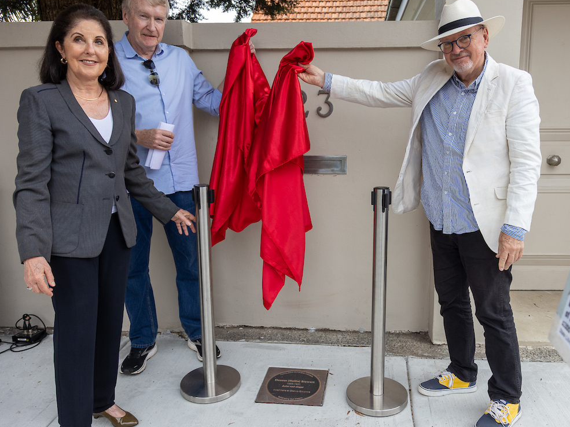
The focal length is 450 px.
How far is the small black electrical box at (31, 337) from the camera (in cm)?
313.3
